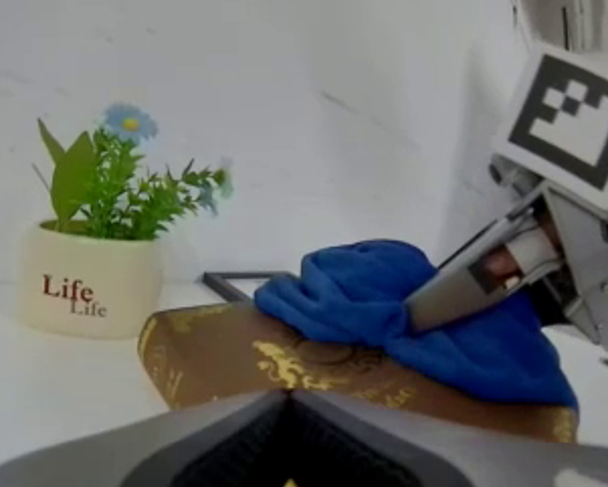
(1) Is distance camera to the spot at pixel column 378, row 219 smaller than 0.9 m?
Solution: yes
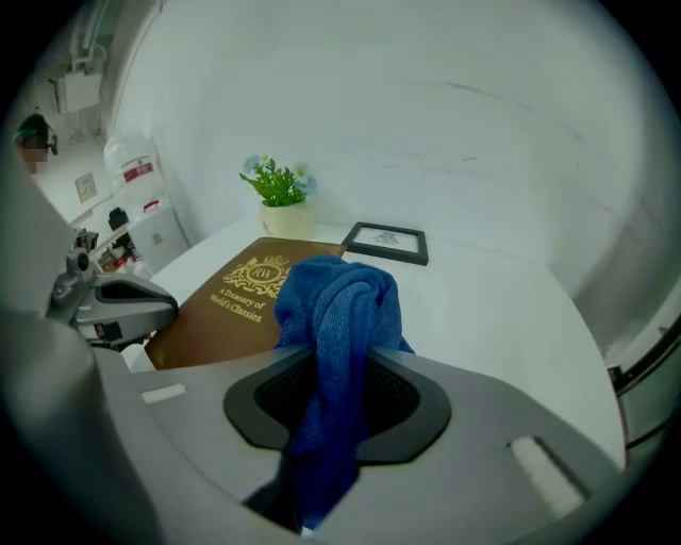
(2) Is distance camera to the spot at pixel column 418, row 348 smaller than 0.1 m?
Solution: no
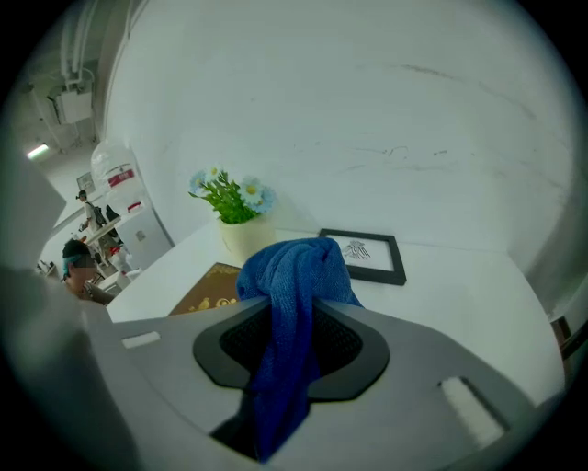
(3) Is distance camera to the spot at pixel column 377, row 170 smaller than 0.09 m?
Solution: no
